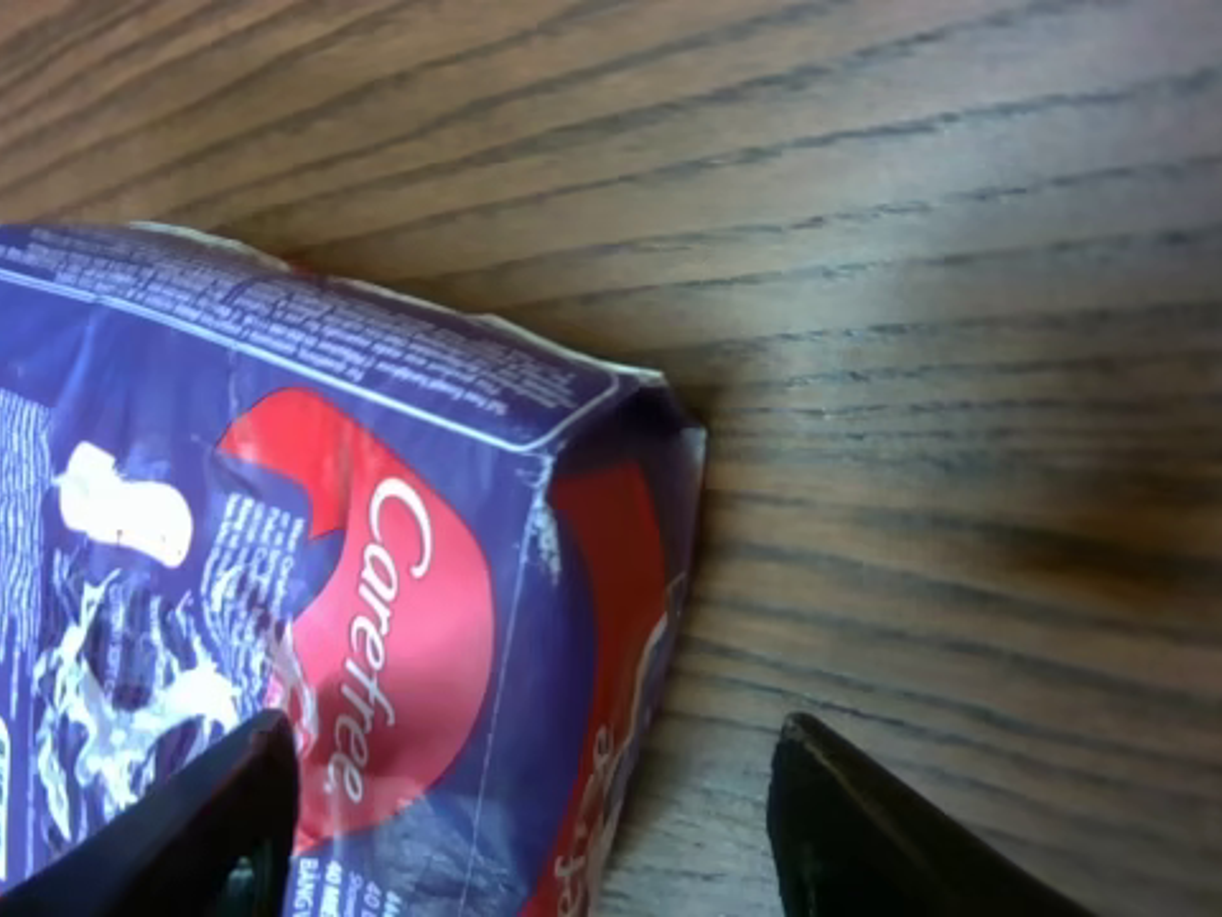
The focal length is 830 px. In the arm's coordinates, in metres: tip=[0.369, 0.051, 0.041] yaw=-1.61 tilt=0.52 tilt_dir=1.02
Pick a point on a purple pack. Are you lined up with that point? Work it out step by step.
Purple pack: at (319, 505)
Where the gripper would land: (527, 758)
Offset right in the image ≈ -0.024 m
Offset up in the image ≈ 0.028 m
Image right, in the arm's axes = (cos(yaw), sin(yaw)) = (cos(-1.61), sin(-1.61)) = (-0.039, -0.999)
Image up, in the arm's axes = (-sin(yaw), cos(yaw)) = (0.999, -0.039)
Move = offset right · image right + offset up · image up = -0.024 · (-0.039, -0.999) + 0.028 · (0.999, -0.039) = (0.029, 0.023) m
Goal = tip + move = (0.369, 0.051) + (0.029, 0.023) = (0.398, 0.074) m
Distance to move = √(0.029² + 0.023²) = 0.037 m
Lined up (within 0.02 m)? 0.037 ≥ 0.02, so no
